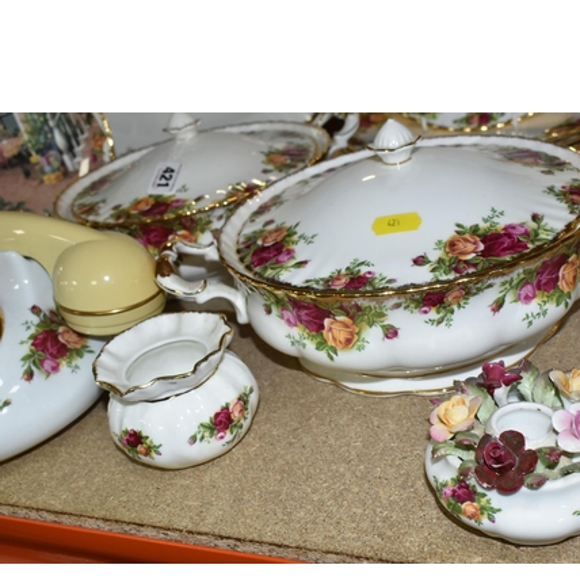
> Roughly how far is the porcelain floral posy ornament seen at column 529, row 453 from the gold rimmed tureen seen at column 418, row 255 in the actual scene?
12.9 cm
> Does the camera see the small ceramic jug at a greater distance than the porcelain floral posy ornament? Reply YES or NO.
YES
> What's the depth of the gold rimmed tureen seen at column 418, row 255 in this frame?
65.5 cm or so.
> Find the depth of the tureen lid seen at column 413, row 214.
Roughly 67.0 cm from the viewpoint.
